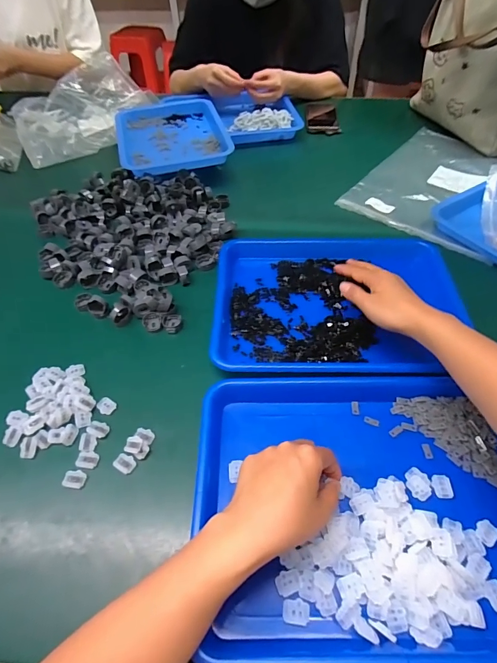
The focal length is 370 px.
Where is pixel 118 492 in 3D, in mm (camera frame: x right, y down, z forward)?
(-131, 161, 373)

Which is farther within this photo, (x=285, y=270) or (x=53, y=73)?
(x=53, y=73)

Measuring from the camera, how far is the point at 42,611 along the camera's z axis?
0.331 meters

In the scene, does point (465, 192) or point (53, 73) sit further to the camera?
point (53, 73)

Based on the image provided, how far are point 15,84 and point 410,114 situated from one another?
3.472 ft

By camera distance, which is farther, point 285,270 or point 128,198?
point 128,198

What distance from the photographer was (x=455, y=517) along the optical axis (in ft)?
1.134

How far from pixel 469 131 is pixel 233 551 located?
90.5cm

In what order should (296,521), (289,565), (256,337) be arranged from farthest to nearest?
(256,337) > (289,565) > (296,521)

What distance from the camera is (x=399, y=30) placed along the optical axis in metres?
1.190

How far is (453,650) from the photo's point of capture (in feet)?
0.937

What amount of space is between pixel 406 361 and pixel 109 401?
1.170 ft

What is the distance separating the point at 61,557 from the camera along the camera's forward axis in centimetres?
33.6

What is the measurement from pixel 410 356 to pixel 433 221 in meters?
0.320

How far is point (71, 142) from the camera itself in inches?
30.90

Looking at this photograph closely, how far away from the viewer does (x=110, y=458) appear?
393 mm

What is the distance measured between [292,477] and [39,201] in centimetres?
62.4

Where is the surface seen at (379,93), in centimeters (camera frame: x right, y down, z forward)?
(47.5, -86.6, 135.2)

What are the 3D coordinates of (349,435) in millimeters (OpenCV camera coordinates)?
(110, 113, 405)

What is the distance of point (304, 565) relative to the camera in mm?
321

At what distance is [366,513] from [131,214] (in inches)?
22.19

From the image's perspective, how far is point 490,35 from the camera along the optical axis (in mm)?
672

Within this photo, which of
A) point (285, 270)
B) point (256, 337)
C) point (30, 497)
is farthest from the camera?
point (285, 270)
